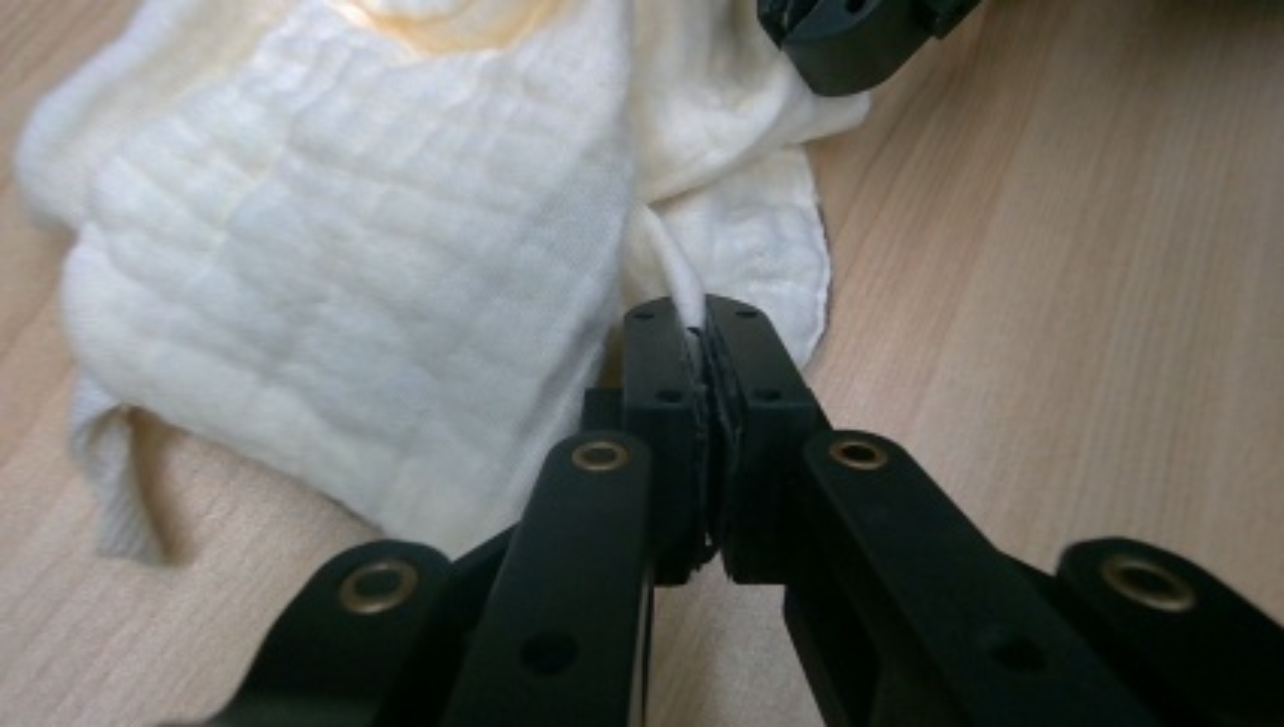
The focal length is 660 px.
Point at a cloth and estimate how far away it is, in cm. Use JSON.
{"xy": [377, 189], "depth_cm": 9.0}
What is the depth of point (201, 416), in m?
0.093
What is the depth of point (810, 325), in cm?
11.6
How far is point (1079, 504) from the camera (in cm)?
11.9
